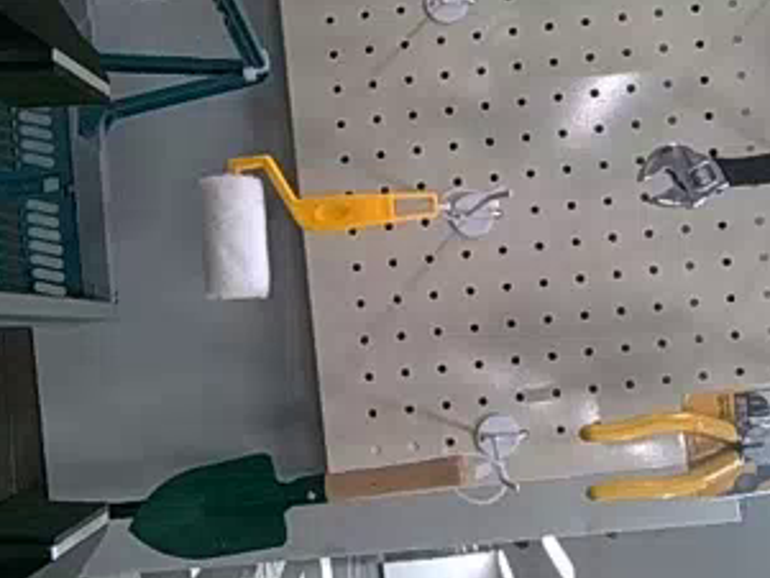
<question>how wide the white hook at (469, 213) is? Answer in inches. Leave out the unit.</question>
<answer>1.7</answer>
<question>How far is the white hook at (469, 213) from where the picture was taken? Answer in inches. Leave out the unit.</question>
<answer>16.9</answer>
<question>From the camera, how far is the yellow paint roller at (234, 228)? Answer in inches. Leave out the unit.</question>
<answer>13.9</answer>
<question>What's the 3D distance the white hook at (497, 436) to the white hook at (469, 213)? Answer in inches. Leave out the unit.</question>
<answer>6.9</answer>
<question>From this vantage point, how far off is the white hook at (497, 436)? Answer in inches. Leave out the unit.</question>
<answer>16.9</answer>
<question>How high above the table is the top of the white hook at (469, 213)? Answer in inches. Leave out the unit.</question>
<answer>4.6</answer>
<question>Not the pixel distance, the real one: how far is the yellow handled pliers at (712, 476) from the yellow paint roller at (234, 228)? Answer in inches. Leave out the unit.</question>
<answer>13.3</answer>
